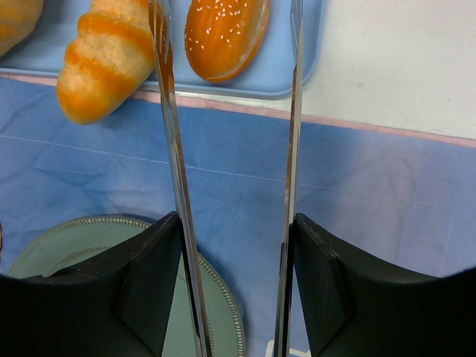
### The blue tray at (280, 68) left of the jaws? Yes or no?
No

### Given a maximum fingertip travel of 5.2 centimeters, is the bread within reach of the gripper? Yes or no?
No

